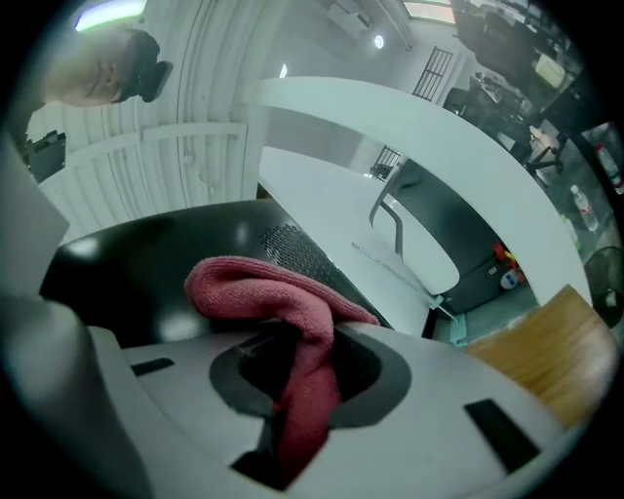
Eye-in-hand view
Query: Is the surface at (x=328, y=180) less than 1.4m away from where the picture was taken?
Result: Nope.
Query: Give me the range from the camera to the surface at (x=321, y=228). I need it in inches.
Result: 51.1in.
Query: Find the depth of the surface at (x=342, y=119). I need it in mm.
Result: 523mm.
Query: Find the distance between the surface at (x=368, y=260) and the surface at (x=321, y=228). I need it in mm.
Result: 494mm.
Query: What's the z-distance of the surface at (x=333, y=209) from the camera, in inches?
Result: 64.4in.
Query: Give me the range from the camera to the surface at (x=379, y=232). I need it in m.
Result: 1.144m.
